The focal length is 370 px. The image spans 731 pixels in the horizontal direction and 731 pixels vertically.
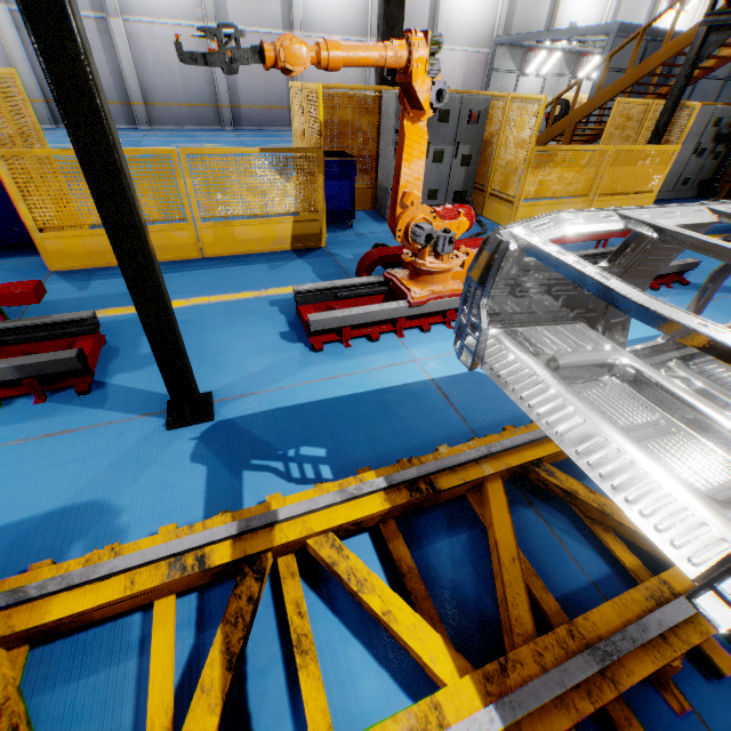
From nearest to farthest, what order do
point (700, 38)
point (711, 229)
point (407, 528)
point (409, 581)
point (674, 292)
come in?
1. point (409, 581)
2. point (407, 528)
3. point (674, 292)
4. point (700, 38)
5. point (711, 229)

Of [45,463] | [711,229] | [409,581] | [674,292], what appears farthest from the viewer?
[711,229]

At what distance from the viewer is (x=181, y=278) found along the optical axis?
204 inches

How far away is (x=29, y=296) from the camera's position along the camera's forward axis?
11.3 ft

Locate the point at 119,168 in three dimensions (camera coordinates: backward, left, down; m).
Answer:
(-1.96, 1.32, -1.05)

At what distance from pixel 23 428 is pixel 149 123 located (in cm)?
2141

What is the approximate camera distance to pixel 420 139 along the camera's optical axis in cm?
356

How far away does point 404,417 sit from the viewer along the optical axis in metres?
3.19

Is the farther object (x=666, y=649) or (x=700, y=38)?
(x=700, y=38)

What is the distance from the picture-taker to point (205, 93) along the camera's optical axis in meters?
18.4

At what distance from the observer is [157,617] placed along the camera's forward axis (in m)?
1.89

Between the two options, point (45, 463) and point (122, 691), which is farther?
point (45, 463)

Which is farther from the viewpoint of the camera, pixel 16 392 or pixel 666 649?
pixel 16 392

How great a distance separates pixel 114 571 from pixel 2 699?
54 cm

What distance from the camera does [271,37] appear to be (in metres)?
18.1

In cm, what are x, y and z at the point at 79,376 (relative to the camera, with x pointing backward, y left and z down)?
(-328, 257, 10)

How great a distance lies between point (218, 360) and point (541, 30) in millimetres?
30167

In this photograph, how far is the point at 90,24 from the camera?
15.8 meters

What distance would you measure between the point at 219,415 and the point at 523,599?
253 cm

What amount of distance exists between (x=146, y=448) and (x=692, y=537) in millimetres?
3215

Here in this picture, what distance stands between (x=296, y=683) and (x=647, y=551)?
88.2 inches

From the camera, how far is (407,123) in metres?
3.48

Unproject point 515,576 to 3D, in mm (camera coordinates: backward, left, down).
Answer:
(-2025, -832, 1168)
